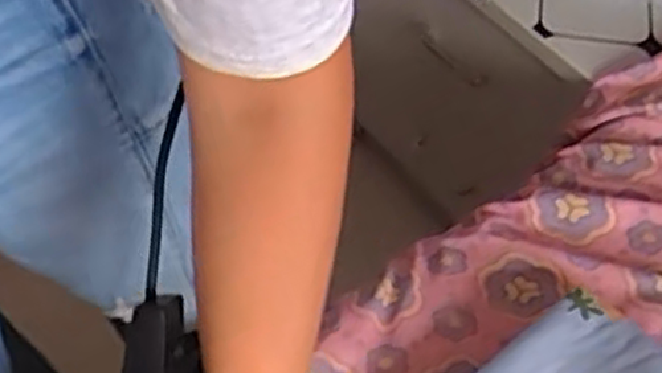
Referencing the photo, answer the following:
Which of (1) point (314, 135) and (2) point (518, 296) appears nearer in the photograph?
(1) point (314, 135)

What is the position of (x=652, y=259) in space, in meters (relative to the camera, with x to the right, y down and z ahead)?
(0.242, 0.056, 0.716)

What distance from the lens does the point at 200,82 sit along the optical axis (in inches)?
15.00

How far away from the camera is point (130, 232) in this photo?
672mm

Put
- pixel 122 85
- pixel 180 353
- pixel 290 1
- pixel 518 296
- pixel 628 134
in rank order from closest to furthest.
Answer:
pixel 290 1
pixel 180 353
pixel 122 85
pixel 518 296
pixel 628 134

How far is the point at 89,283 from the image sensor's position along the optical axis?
2.268ft

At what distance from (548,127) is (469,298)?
13.78 inches

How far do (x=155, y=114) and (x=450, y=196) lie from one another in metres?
0.626

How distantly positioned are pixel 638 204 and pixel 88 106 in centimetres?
42.6

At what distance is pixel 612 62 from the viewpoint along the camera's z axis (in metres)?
0.864

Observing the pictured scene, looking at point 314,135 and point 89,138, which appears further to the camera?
point 89,138

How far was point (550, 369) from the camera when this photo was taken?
2.092 feet

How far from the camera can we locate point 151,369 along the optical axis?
45.3 cm

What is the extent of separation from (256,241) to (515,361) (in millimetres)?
317

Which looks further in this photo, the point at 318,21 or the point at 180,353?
the point at 180,353

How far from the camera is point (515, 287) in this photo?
716mm

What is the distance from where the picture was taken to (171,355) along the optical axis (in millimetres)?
454

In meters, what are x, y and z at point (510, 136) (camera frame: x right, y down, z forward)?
(0.205, -0.057, 1.084)

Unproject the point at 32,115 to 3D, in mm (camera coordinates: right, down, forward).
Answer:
(-175, -42, 567)

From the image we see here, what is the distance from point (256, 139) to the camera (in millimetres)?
372

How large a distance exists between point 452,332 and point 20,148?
329mm

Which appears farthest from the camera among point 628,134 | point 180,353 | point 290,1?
point 628,134

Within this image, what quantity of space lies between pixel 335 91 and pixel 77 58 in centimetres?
24.2
